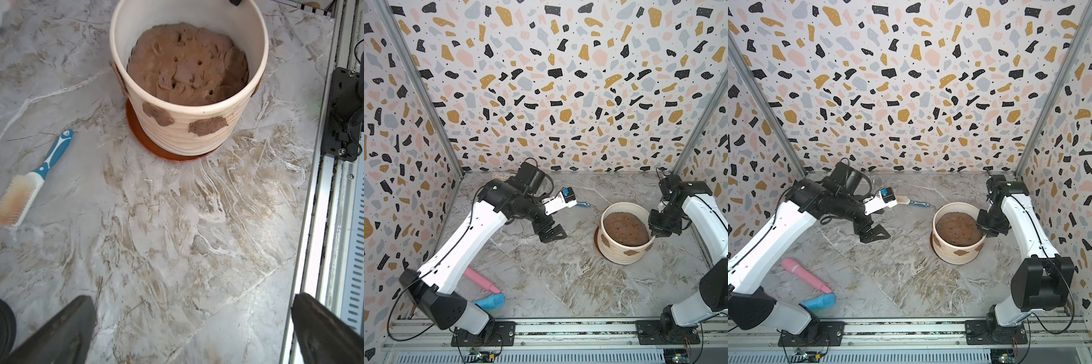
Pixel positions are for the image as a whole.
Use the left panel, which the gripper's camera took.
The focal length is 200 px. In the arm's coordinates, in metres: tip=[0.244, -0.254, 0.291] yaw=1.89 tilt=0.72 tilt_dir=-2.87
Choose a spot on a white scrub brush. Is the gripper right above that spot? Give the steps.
White scrub brush: at (32, 186)
Spot straight below the gripper: (187, 261)
Gap right in the picture ≈ -0.273 m
Gap up in the picture ≈ 0.121 m
Picture right, in the arm's axes = (cos(yaw), sin(yaw)) = (cos(1.89), sin(1.89)) = (-0.314, 0.949)
Picture up, in the arm's axes = (-sin(yaw), cos(yaw)) = (-0.949, -0.314)
Move = gap right * picture right + gap up * picture up = -0.273 * (-0.314, 0.949) + 0.121 * (-0.949, -0.314) = (-0.029, -0.297) m
New position = tip + move = (0.244, -0.254) + (-0.029, -0.297) = (0.215, -0.551) m
Distance to move = sqrt((-0.029)^2 + (-0.297)^2) = 0.298 m
Lined up (within 0.02 m)? 0.298 >= 0.02, so no
